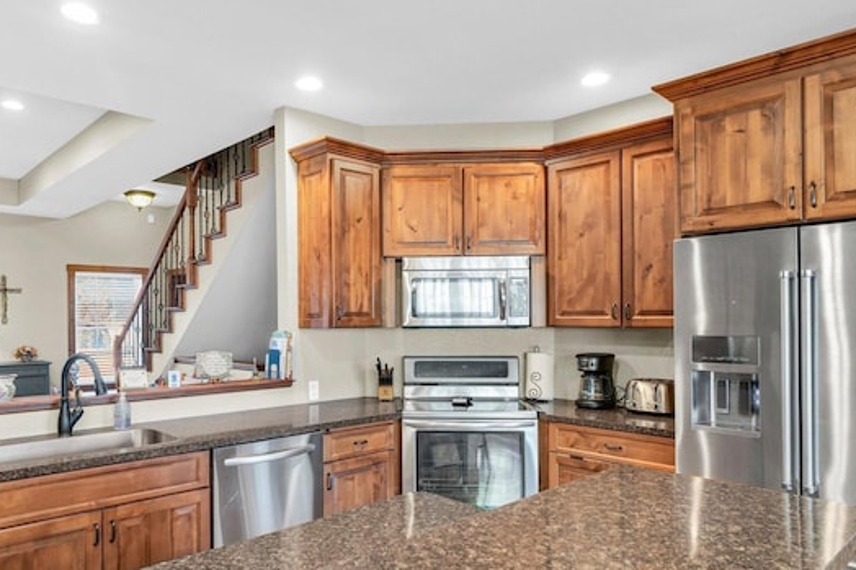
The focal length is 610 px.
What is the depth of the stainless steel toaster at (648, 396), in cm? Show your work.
Endpoints: (623, 397), (674, 397)
Actual size: about 26.4 cm
Apparent size = 674 - 623 = 51 px
Depth = focal length * actual size / apparent size = 610 * 26.4 / 51 = 315.8 cm
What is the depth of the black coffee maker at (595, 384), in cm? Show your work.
Endpoints: (595, 352), (595, 409)
Actual size: about 32.2 cm
Apparent size = 409 - 352 = 57 px
Depth = focal length * actual size / apparent size = 610 * 32.2 / 57 = 344.6 cm
